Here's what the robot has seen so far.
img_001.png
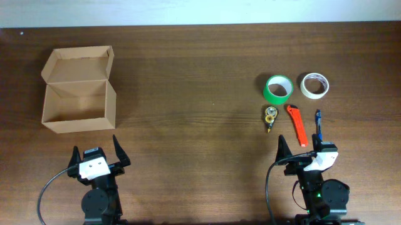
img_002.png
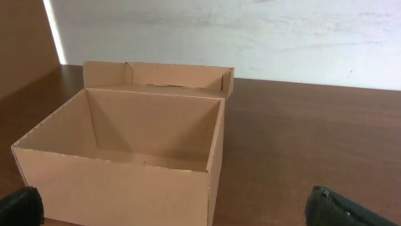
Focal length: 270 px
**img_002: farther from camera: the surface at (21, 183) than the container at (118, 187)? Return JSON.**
{"answer": true}

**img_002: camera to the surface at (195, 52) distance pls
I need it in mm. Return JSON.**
{"answer_mm": 625}

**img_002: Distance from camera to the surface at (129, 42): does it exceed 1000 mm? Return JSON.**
{"answer": false}

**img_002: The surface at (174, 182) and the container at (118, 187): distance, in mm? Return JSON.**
{"answer_mm": 56}

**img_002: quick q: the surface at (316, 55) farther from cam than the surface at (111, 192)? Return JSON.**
{"answer": true}

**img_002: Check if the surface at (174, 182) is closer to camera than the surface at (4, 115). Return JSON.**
{"answer": true}

